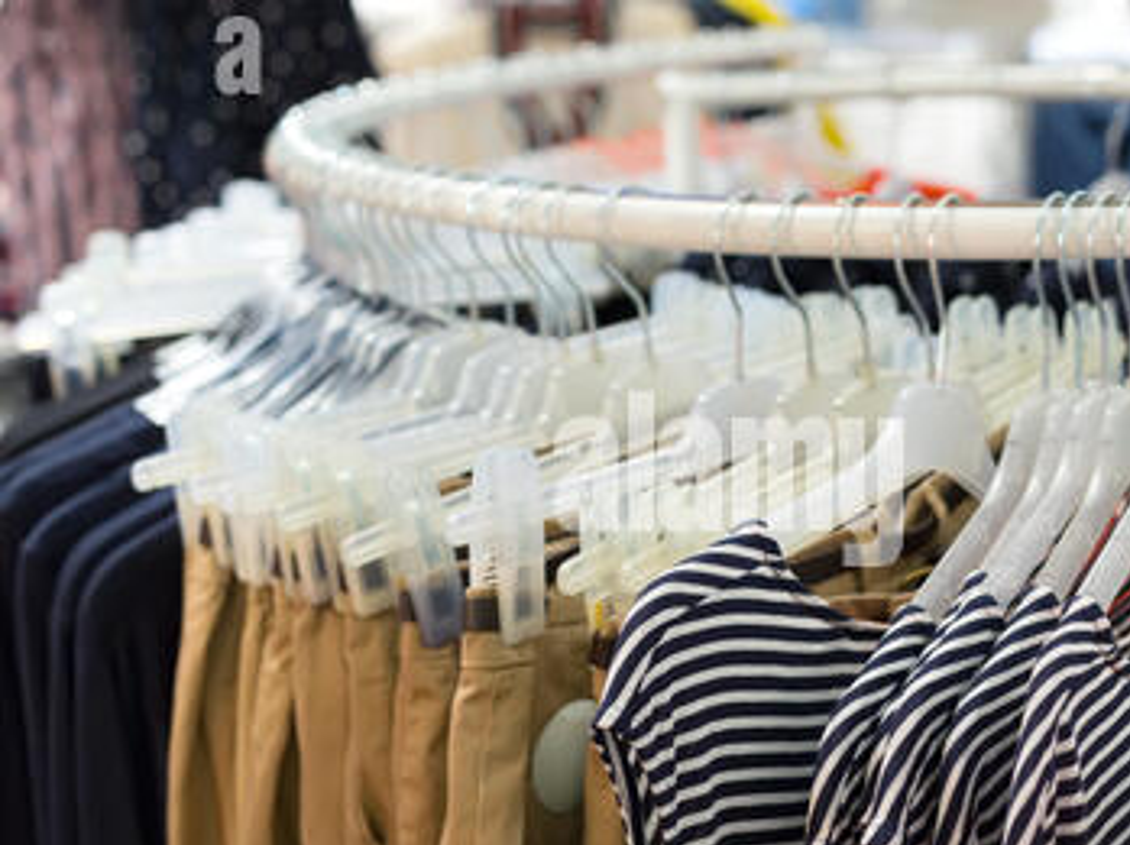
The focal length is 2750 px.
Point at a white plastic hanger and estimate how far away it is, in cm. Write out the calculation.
Position in the image: (1015, 461)
Opposite edges: (937, 616), (1063, 195)
Span in pixels = √((1063 − 937)² + (616 − 195)²) = 439 px
Actual span ≈ 21.5 cm
Depth = focal length × actual span / span in pixels = 2750 × 21.5 / 439 = 134.7 cm
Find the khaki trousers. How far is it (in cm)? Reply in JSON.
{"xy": [202, 768], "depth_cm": 154.2}
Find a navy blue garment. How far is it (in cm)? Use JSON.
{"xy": [43, 623], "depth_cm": 159.1}
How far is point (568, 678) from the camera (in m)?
1.37
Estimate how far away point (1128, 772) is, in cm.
121.9
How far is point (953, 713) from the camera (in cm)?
121.7
